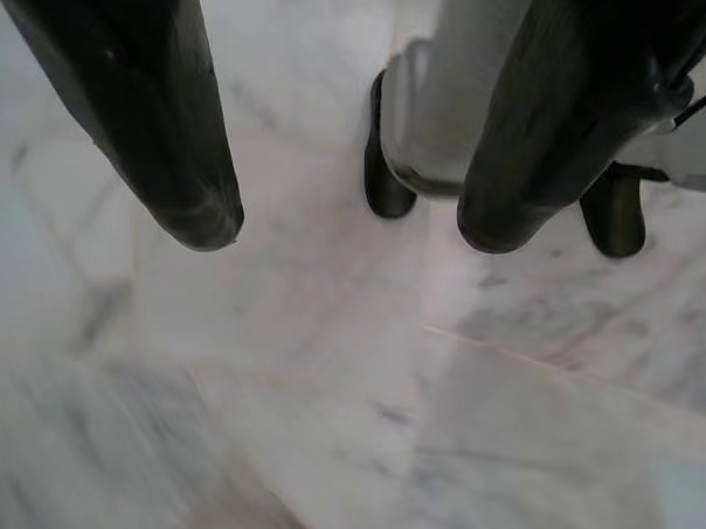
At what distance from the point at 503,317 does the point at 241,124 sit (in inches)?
16.75

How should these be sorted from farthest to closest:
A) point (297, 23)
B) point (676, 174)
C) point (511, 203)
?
point (297, 23) > point (676, 174) > point (511, 203)

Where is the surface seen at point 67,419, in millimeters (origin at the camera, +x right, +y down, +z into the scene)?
(-378, 206, 603)

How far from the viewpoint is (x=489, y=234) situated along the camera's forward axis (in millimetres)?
97

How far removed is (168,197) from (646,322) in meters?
0.696

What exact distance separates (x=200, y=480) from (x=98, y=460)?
138mm

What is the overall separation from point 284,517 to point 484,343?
0.348 m

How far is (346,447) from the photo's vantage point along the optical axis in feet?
1.991

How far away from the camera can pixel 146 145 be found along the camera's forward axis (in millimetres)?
63

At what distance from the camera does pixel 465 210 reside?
4.02 inches

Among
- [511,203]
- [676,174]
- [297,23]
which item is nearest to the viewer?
[511,203]

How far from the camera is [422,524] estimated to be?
1.997 ft

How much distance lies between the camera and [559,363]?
61.6 centimetres

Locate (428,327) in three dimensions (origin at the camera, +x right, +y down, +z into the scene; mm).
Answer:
(98, 83, 610)

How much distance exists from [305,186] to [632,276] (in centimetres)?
45.1

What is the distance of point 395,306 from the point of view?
0.608 metres

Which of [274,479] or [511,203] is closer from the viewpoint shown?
[511,203]

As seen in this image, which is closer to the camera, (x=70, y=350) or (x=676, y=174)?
(x=676, y=174)

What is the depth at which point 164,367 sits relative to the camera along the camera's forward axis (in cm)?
60.4

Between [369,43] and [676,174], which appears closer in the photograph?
[676,174]

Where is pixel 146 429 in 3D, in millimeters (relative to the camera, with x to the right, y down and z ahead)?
(-272, 217, 603)

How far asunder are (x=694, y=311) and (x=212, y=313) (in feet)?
2.110

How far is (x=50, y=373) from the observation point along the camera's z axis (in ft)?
1.981
